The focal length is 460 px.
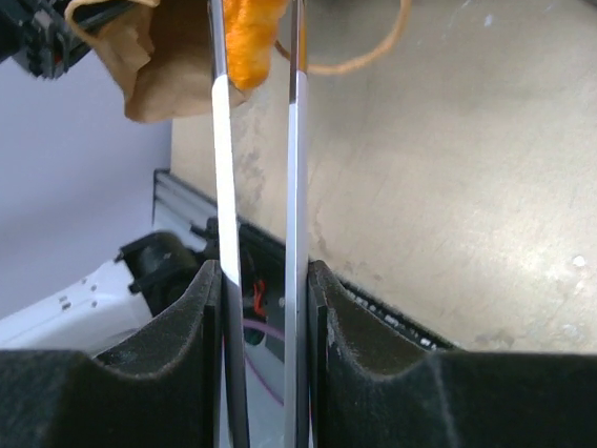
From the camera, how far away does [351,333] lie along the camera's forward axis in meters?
0.09

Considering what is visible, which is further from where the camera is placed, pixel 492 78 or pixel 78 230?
pixel 78 230

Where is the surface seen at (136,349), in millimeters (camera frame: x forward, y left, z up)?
(76, 28, -22)

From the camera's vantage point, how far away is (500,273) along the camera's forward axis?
319mm

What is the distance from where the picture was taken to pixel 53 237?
2.212 feet

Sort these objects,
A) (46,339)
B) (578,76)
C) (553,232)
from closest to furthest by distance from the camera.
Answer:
1. (578,76)
2. (553,232)
3. (46,339)

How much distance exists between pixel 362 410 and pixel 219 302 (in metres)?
0.06

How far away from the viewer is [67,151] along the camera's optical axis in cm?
64.5

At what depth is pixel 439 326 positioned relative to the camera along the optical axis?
1.193 ft

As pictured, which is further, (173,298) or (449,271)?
(173,298)

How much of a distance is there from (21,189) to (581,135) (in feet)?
2.17

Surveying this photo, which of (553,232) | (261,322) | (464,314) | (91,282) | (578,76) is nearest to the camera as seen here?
(578,76)

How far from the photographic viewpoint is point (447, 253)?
351mm

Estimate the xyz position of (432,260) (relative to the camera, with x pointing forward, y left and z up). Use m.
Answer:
(0.361, -0.104, -0.028)

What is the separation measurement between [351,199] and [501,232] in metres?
0.14

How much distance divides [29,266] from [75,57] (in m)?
0.47

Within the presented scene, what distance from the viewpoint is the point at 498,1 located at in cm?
29.6

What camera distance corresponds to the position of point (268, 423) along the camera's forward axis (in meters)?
0.56

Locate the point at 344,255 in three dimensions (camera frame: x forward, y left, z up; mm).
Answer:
(437, -43, -30)

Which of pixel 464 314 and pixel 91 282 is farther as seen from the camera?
pixel 91 282

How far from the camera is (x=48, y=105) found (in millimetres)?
607

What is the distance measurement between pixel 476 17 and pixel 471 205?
0.418ft

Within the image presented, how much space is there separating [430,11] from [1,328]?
456 millimetres
